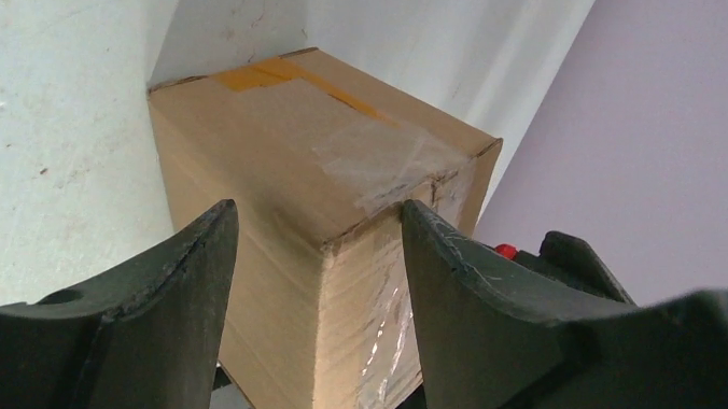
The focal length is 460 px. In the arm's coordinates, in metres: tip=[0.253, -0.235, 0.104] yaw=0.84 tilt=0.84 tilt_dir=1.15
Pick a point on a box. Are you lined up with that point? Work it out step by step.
Box: pixel (290, 137)
Spot straight below the gripper: (249, 163)
Offset right in the image ≈ 0.019 m
Offset up in the image ≈ 0.003 m
Image right, in the arm's axes = (cos(yaw), sin(yaw)) = (cos(0.84), sin(0.84)) = (0.667, 0.745)
Image up, in the arm's axes = (-sin(yaw), cos(yaw)) = (-0.745, 0.667)
Move = offset right × image right + offset up × image up = 0.019 × (0.667, 0.745) + 0.003 × (-0.745, 0.667) = (0.010, 0.016) m
New position = tip + move = (0.253, -0.235) + (0.010, 0.016) = (0.263, -0.219) m
Distance to move = √(0.010² + 0.016²) = 0.019 m
Lined up (within 0.02 m)? 0.019 < 0.02, so yes
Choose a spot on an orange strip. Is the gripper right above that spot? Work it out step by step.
Orange strip: pixel (270, 72)
Spot straight below the gripper: (249, 163)
Offset right in the image ≈ 0.054 m
Offset up in the image ≈ 0.000 m
Image right, in the arm's axes = (cos(yaw), sin(yaw)) = (cos(0.84), sin(0.84)) = (0.667, 0.745)
Image up, in the arm's axes = (-sin(yaw), cos(yaw)) = (-0.745, 0.667)
Move = offset right × image right + offset up × image up = 0.054 × (0.667, 0.745) + 0.000 × (-0.745, 0.667) = (0.036, 0.040) m
New position = tip + move = (0.253, -0.235) + (0.036, 0.040) = (0.289, -0.195) m
Distance to move = √(0.036² + 0.040²) = 0.054 m
Lined up (within 0.02 m)? 0.054 ≥ 0.02, so no
